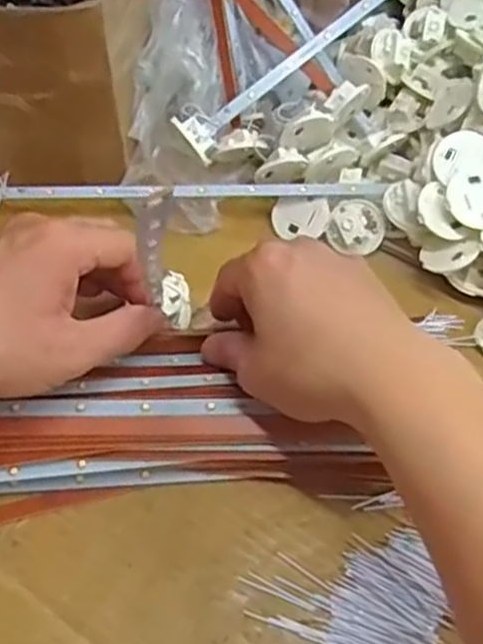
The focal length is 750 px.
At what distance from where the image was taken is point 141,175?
0.52 metres

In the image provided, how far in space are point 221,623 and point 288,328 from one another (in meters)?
0.14

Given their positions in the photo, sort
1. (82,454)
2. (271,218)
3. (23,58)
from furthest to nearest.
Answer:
(271,218), (23,58), (82,454)

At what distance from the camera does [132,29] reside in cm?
48.6

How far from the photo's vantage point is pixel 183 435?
0.39m

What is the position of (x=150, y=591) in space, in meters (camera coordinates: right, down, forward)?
(-0.043, 0.127, 0.362)

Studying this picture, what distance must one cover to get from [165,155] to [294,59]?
0.373 feet

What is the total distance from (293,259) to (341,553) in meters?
0.15

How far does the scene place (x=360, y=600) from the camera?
1.171 feet

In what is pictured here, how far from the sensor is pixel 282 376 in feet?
1.12

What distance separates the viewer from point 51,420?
0.39 metres

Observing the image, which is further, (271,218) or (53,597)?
(271,218)

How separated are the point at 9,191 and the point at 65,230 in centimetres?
16.4

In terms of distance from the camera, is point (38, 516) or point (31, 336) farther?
point (38, 516)

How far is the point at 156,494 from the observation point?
392mm

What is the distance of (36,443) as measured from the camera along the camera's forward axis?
386 mm

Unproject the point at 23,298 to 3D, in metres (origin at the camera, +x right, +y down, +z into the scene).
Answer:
(-0.100, -0.011, 0.349)

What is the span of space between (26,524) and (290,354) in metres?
0.16

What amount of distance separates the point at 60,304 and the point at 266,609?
0.17m

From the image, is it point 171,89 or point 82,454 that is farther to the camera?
point 171,89

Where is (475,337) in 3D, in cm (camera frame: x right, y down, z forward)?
(14.1, 1.0, 44.8)

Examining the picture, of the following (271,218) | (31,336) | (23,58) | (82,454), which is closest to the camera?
(31,336)

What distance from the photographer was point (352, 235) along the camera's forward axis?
48.0 cm
